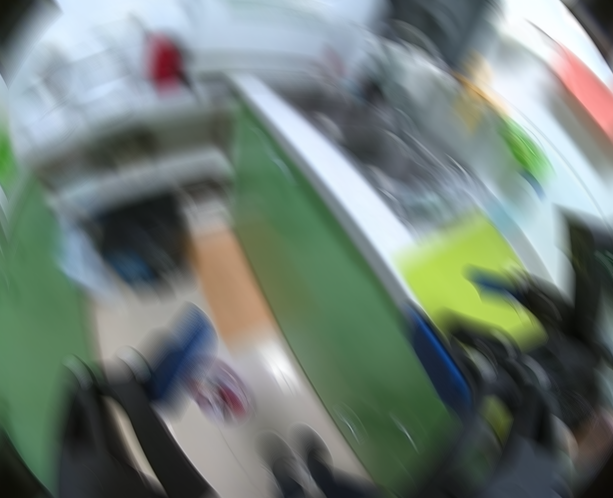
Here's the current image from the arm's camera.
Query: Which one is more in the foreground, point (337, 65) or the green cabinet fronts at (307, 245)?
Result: the green cabinet fronts at (307, 245)
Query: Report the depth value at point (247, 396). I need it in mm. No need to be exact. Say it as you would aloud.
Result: eight hundred thirty millimetres
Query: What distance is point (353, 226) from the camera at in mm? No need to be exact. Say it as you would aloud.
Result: three hundred eighty-five millimetres
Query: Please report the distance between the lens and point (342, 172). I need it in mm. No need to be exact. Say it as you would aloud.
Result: four hundred fifty-three millimetres
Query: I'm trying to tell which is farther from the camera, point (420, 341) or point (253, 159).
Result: point (253, 159)
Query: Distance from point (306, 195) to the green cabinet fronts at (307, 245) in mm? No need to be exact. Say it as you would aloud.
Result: one hundred twenty-eight millimetres
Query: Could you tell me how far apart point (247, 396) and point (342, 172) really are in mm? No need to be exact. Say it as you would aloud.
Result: nine hundred twenty-three millimetres
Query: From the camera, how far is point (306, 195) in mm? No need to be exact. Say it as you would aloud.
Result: five hundred two millimetres
